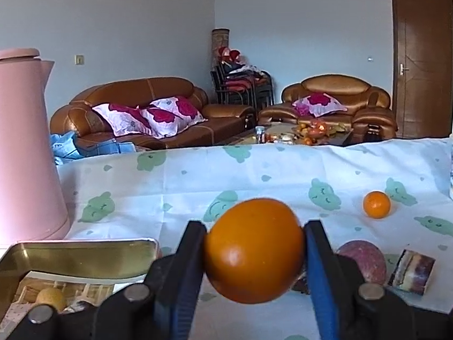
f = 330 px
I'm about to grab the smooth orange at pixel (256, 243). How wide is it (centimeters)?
approx. 3.4 centimeters
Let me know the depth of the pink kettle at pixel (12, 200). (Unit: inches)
approx. 11.3 inches
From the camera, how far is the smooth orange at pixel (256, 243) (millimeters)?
approx. 101 millimeters
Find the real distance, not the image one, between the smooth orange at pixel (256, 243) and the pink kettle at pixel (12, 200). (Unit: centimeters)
approx. 32.9 centimeters
